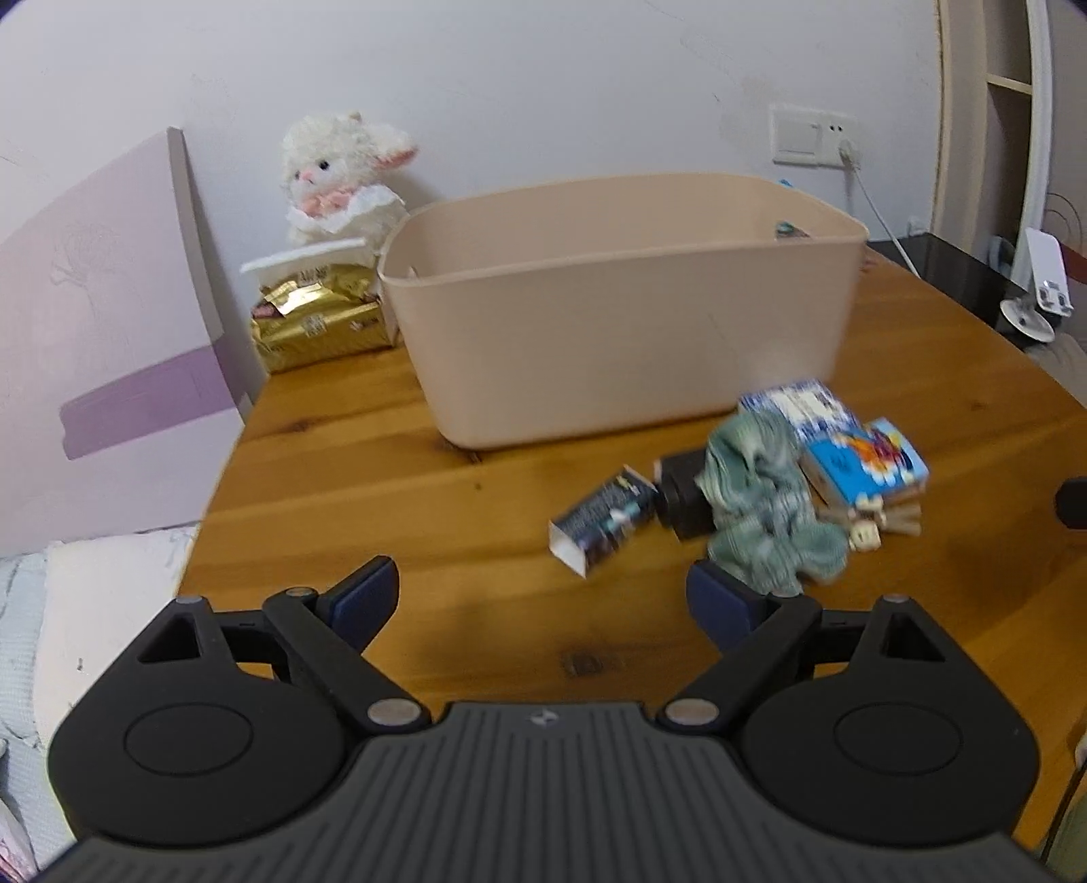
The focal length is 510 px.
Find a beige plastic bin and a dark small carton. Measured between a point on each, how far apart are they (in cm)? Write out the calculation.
Beige plastic bin: pixel (611, 298), depth ≈ 23.7 cm
Dark small carton: pixel (602, 520), depth ≈ 23.0 cm
Gap in the image plane ≈ 10.5 cm
Depth gap = 23.7 − 23.0 = 0.7 cm
Total distance = √(gap in the image plane² + depth gap²) = √(10.5² + 0.7²) = 10.5 cm
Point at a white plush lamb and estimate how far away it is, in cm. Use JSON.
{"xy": [344, 180], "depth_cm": 45.0}
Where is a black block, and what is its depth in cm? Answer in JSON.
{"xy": [684, 493], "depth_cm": 22.6}
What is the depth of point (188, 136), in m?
0.443
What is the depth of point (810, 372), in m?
0.292
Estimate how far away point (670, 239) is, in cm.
41.7
